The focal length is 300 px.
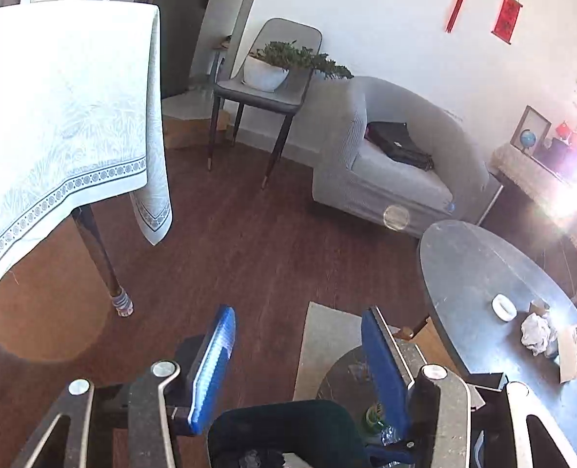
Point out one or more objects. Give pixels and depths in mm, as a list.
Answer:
- round dark coffee table [469, 265]: 385 mm
- crumpled tissue [537, 332]: 257 mm
- white tape roll [504, 306]: 315 mm

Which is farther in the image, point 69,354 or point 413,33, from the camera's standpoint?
point 413,33

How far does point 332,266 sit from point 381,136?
0.678m

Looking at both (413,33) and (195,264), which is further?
(413,33)

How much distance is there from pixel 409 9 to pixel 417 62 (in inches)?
12.62

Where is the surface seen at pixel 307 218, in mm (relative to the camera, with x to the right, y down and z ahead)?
(85, -70, 1343)

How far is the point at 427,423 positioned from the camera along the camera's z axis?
0.062 m

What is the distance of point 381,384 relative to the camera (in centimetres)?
9.0

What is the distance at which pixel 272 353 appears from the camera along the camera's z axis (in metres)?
0.762

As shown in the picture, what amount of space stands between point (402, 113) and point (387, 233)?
65.5 centimetres

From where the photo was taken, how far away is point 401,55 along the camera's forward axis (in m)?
1.359

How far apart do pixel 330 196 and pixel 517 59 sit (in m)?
1.475

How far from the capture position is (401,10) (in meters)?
1.209

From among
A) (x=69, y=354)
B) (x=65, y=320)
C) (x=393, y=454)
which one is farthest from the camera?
(x=65, y=320)

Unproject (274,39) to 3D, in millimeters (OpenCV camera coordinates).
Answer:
(-82, -1033, 1351)

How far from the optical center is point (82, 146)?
0.312 m

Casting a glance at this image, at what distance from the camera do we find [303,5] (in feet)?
4.260

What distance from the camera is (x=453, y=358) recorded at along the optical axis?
24.1cm
